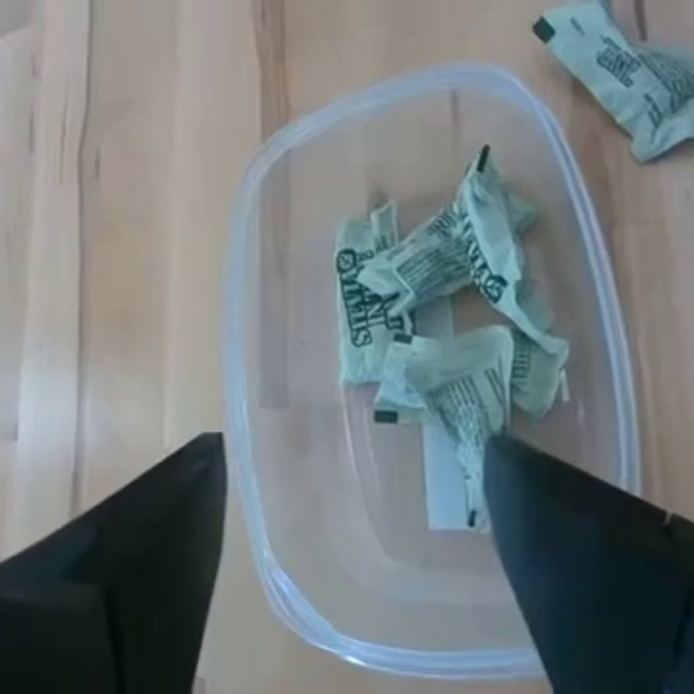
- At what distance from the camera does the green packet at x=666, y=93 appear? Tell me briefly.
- 165 mm, roughly.
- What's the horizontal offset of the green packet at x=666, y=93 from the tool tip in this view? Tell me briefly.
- Best guess: 87 mm right.
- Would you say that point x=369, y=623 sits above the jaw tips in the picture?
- No.
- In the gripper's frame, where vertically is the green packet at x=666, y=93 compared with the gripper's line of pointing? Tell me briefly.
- Move 64 mm up.
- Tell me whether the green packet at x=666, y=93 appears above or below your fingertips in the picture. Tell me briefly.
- In the picture, the green packet at x=666, y=93 is above the fingertips.
